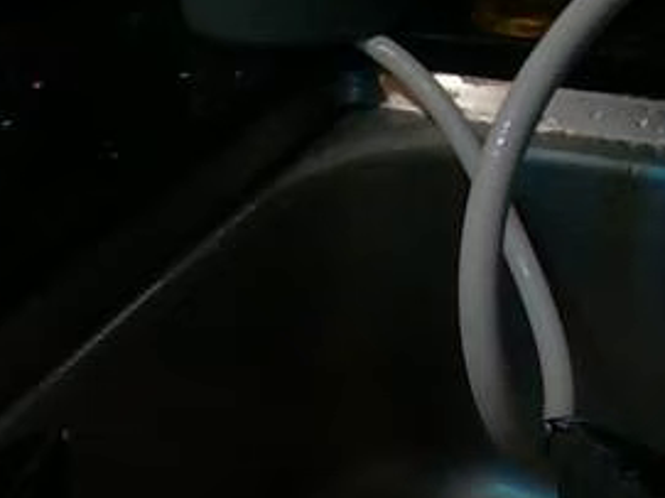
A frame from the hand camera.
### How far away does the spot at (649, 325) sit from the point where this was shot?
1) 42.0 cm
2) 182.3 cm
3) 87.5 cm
1) 42.0 cm

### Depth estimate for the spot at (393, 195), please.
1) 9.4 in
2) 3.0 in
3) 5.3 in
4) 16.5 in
4) 16.5 in

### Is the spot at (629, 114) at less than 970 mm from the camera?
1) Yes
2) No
1) Yes

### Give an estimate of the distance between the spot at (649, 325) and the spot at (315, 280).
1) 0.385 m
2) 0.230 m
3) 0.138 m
3) 0.138 m

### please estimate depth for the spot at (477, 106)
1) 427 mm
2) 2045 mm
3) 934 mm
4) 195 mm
1) 427 mm

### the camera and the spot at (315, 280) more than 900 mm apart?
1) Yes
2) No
2) No

